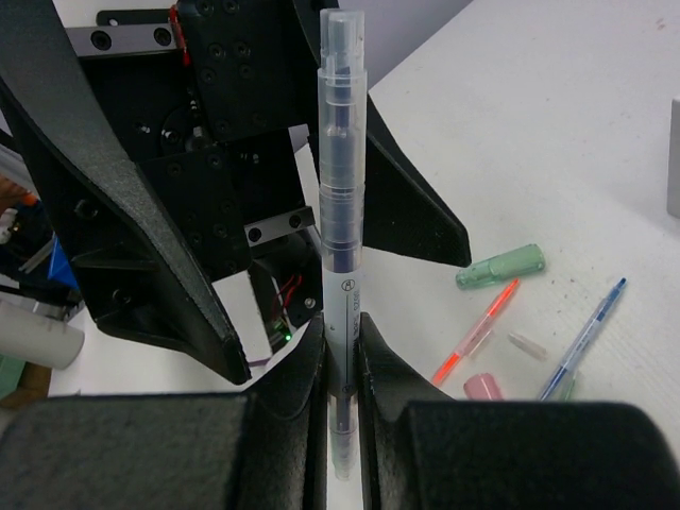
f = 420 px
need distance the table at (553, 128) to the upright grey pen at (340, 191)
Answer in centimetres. around 45.5 centimetres
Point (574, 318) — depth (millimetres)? around 356 millimetres
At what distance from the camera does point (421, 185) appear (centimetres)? around 13.5 centimetres
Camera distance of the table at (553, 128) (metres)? around 0.466 metres
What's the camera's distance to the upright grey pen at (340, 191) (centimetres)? around 9.8 centimetres
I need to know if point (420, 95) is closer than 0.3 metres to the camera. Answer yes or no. no
